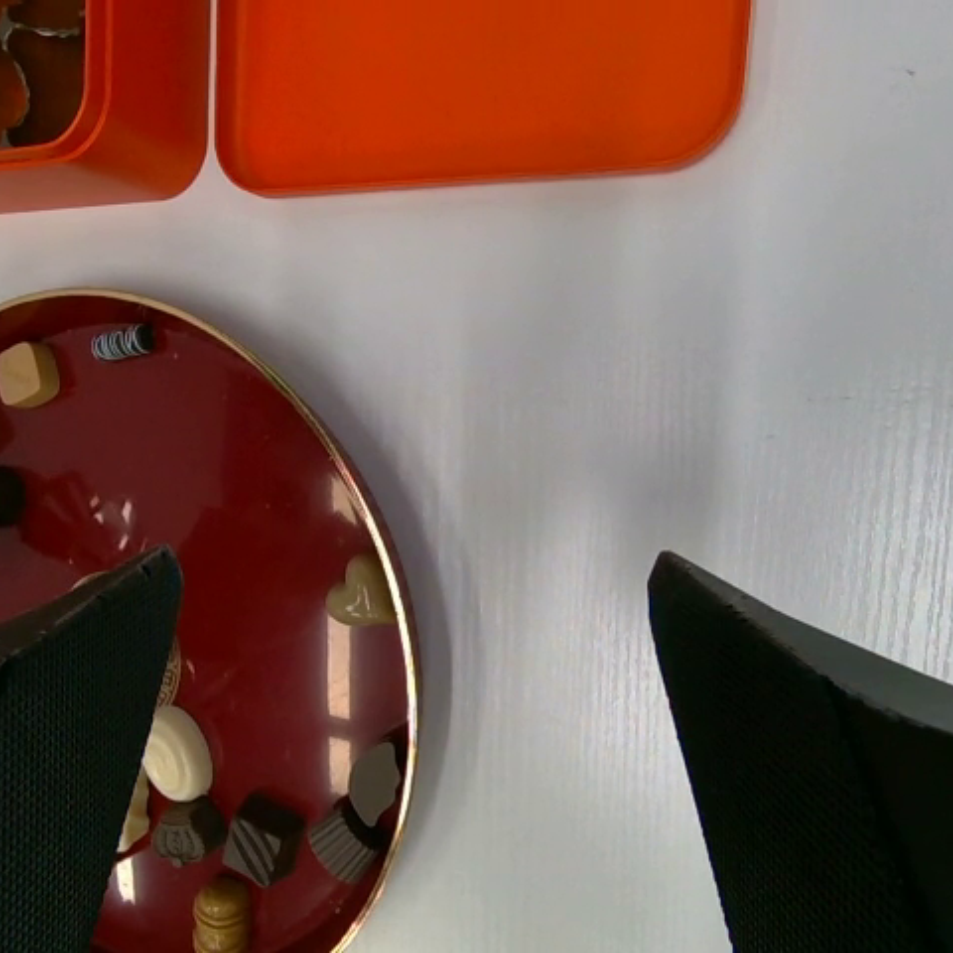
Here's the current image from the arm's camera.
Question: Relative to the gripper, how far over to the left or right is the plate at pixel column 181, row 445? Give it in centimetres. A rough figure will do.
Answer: 10 centimetres to the left

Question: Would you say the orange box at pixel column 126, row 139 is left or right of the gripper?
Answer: Left

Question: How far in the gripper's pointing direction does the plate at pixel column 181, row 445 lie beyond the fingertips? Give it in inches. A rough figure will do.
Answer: 5 inches

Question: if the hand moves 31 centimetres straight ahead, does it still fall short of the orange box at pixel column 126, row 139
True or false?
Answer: False

